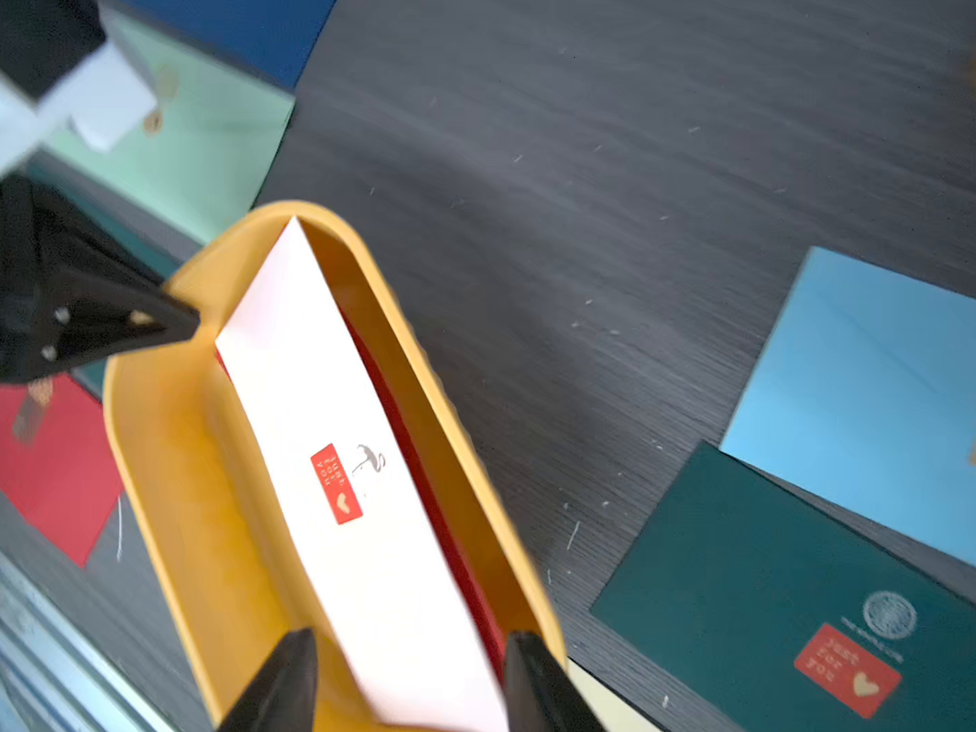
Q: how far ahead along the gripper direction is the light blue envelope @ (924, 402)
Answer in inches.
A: Roughly 5.4 in ahead of the tips.
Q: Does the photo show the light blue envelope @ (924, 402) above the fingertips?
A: Yes.
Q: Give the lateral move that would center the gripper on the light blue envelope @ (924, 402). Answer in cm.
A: Best guess: 24.2 cm right.
